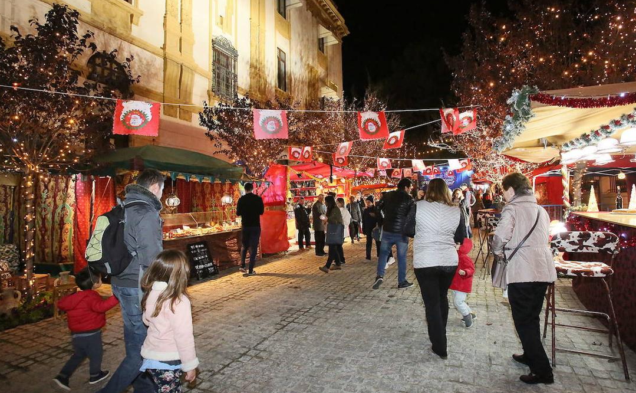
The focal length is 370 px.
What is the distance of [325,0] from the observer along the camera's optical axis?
76.9 ft

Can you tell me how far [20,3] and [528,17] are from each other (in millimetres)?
16248

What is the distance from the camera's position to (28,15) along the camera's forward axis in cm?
865

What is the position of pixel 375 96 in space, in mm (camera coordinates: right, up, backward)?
(4689, 8087, -29137)

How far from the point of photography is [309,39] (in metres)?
22.7

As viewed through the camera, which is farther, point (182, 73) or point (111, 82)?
point (182, 73)

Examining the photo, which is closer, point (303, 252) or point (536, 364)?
point (536, 364)

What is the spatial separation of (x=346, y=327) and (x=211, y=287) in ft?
12.8

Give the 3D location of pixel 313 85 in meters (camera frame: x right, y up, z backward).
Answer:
(-0.24, 7.06, -23.04)

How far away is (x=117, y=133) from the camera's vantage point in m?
7.74

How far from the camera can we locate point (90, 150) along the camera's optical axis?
24.8 ft

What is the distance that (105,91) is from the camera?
8057 mm

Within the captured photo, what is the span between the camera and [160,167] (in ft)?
28.5

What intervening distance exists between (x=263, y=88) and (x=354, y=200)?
7102mm

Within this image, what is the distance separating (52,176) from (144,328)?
7.18 metres

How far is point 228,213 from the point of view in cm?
1248

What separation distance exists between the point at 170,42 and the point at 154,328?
39.1ft

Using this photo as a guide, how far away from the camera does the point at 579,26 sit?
12972mm

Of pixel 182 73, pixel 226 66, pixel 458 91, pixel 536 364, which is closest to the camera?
pixel 536 364

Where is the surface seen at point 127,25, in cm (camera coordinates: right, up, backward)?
(-559, 504, -1091)

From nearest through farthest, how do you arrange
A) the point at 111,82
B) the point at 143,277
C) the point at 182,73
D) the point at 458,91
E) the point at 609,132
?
1. the point at 143,277
2. the point at 609,132
3. the point at 111,82
4. the point at 182,73
5. the point at 458,91

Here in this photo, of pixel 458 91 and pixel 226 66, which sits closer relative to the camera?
pixel 226 66

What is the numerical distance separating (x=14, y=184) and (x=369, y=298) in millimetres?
8536
